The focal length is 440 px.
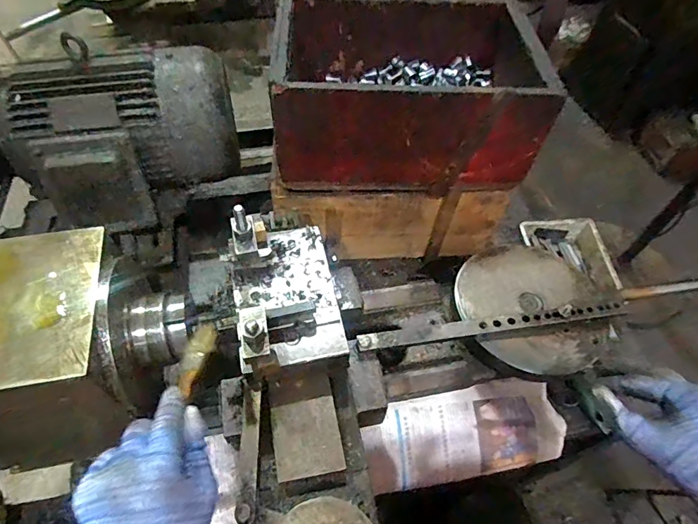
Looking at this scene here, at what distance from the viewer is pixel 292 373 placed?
0.479m

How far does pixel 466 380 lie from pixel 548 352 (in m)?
0.100

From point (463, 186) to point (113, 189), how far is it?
0.474m

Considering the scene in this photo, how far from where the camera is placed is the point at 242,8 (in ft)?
3.430

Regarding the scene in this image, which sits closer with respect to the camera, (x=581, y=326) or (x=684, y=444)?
(x=684, y=444)

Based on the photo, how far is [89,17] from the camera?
3.864 ft

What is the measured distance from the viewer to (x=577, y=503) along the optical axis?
1260mm

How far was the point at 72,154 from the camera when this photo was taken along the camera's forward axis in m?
0.536

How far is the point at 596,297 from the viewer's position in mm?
583

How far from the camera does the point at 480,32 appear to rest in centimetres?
69.7

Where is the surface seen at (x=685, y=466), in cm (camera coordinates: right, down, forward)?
(26.5, 16.2, 35.5)

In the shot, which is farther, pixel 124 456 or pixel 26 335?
pixel 26 335

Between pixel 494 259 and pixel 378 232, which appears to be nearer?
pixel 494 259

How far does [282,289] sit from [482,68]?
491 millimetres

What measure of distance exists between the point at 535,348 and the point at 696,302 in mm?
1461

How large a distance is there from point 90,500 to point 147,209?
0.421 meters

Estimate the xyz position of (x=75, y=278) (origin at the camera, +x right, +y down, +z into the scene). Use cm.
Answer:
(-24.0, 1.5, 38.0)

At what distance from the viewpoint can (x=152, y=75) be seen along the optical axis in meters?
0.598

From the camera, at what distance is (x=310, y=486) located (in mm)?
428

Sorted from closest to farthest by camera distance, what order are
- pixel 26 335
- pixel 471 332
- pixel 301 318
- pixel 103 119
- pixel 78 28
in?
pixel 26 335
pixel 301 318
pixel 471 332
pixel 103 119
pixel 78 28

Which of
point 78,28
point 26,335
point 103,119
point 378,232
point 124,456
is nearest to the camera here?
point 124,456

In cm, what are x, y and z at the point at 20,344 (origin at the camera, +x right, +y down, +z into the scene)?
(-26.2, 6.6, 34.1)

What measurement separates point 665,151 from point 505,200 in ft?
6.277
